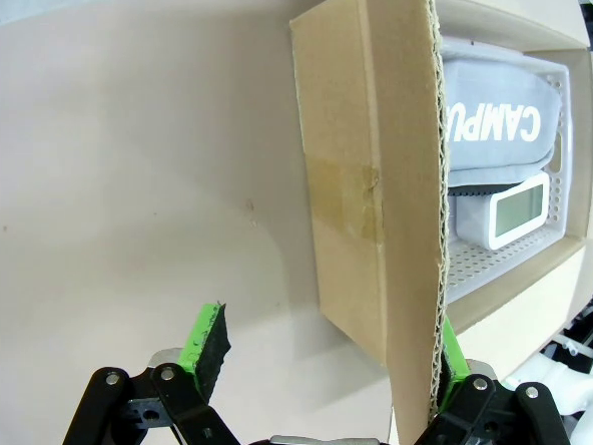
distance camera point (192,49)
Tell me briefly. 251 mm, roughly.
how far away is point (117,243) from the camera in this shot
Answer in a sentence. I'd estimate 245 mm.
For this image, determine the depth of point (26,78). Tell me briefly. 195 mm or so.
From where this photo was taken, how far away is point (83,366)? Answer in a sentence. It's roughly 238 mm from the lens.
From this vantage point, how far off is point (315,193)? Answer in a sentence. I'd estimate 291 mm.
